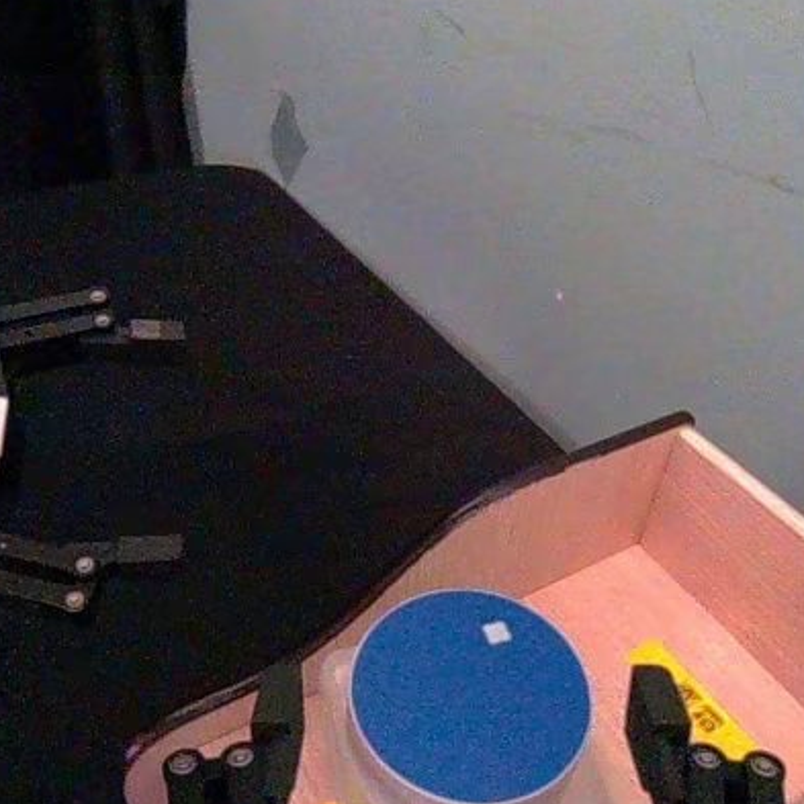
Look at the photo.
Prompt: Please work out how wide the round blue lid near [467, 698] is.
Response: 4.6 centimetres

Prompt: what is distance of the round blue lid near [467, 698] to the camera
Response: 15.5 centimetres

